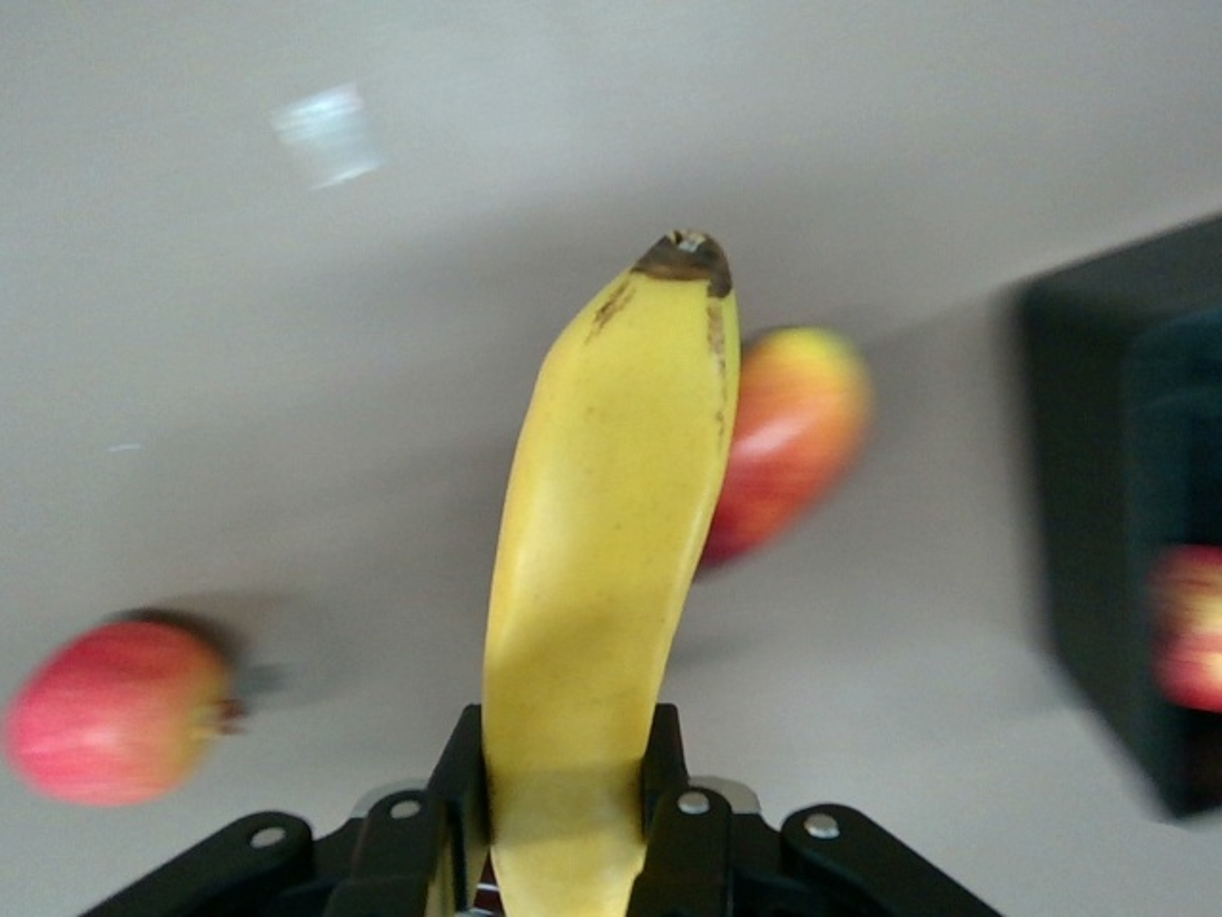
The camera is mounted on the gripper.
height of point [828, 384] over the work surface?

around 4.1 cm

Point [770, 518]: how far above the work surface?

around 5.3 cm

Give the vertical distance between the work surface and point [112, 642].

around 3.0 cm

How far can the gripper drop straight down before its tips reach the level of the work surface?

around 18.7 cm

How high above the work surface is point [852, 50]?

around 0.0 cm

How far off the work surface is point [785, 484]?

around 5.4 cm

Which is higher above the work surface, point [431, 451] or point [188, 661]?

point [188, 661]

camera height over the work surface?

around 31.1 cm

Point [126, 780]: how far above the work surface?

around 6.5 cm

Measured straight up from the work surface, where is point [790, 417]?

around 5.2 cm

